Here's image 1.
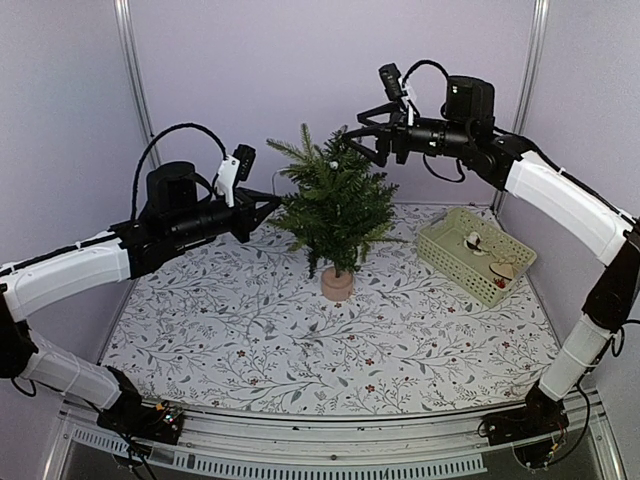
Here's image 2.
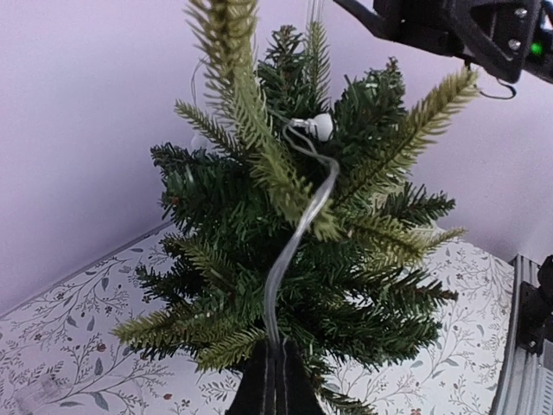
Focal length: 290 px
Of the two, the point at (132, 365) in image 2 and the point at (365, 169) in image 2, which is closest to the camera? The point at (365, 169) in image 2.
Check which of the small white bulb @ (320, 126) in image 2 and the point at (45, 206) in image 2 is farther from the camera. The point at (45, 206) in image 2.
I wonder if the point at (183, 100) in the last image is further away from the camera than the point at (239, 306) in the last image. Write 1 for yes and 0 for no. 1
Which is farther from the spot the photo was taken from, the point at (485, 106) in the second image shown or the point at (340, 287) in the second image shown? The point at (485, 106) in the second image shown.
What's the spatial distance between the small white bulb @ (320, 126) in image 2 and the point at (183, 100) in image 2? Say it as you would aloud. Nineteen inches.
